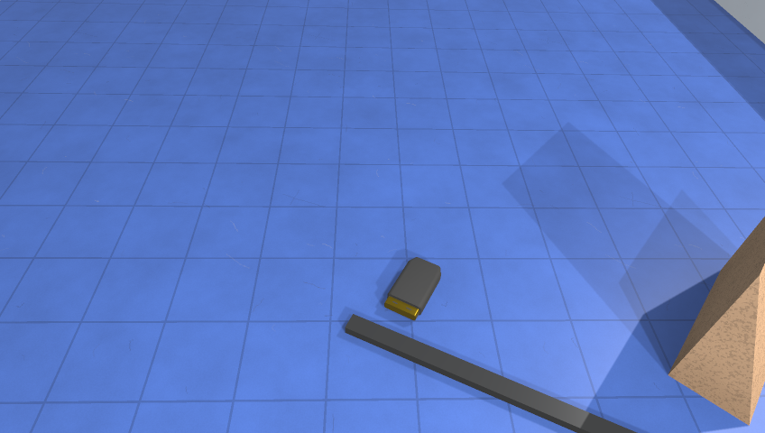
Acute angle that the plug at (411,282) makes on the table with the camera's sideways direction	62°
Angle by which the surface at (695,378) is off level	90°
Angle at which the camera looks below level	46°
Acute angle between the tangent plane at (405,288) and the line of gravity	90°
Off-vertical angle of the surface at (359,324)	90°
